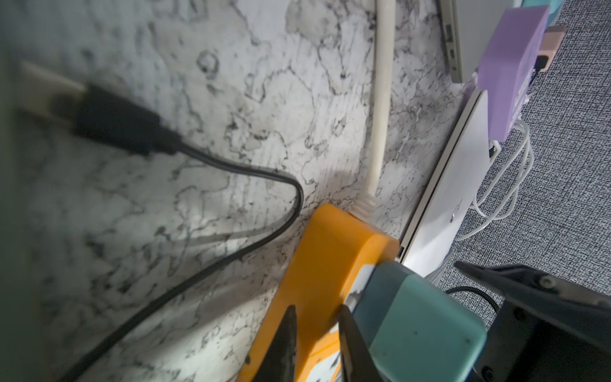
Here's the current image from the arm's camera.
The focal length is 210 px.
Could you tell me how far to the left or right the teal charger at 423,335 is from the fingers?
46 mm to the right or so.
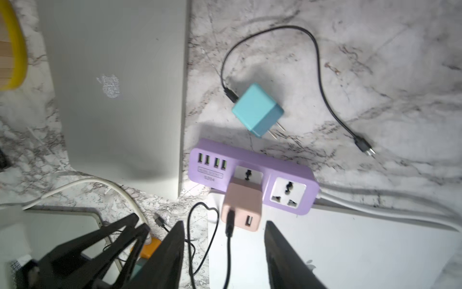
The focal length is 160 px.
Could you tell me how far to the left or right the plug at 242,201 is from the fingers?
17 mm to the right or so.
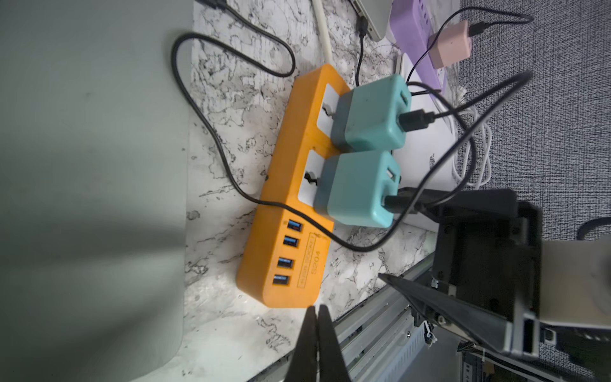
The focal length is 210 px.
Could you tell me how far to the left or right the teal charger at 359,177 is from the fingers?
29 mm to the right or so.
